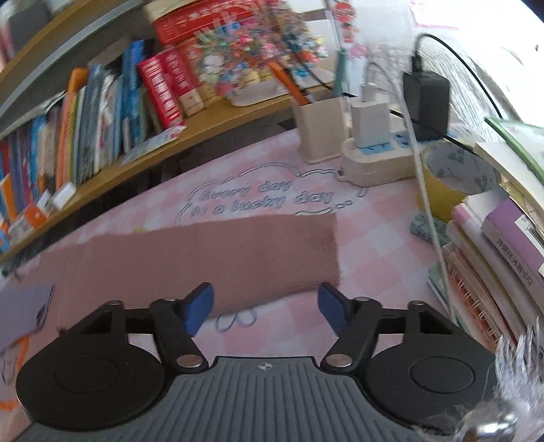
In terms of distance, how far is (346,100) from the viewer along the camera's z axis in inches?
9.64

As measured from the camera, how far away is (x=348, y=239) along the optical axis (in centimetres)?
20.2

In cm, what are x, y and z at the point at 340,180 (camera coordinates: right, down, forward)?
(8.0, -4.7, 25.3)

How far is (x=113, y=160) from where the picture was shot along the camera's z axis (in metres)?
0.410

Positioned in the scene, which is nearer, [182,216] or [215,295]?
[215,295]

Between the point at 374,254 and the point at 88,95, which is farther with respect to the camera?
the point at 88,95

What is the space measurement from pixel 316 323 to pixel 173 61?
46.2 centimetres

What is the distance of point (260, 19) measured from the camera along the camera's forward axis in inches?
11.46

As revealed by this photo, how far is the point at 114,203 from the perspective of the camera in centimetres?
54.7

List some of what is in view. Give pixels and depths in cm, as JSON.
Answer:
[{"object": "pink checked table", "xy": [374, 245], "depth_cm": 18.9}, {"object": "cuff", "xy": [323, 251], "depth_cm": 19.5}, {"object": "tape roll", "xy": [455, 176], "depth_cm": 20.3}, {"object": "power strip", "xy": [377, 160], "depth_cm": 21.4}]

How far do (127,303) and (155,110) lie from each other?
32.2 cm

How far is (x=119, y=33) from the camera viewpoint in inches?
13.12

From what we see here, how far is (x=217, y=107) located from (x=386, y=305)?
16.38 inches

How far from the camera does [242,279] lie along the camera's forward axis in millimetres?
200

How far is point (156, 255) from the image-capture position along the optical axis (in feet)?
0.824

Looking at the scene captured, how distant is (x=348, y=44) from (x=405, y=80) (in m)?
0.160

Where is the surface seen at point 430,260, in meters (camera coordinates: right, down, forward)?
(0.128, 0.026, 0.162)
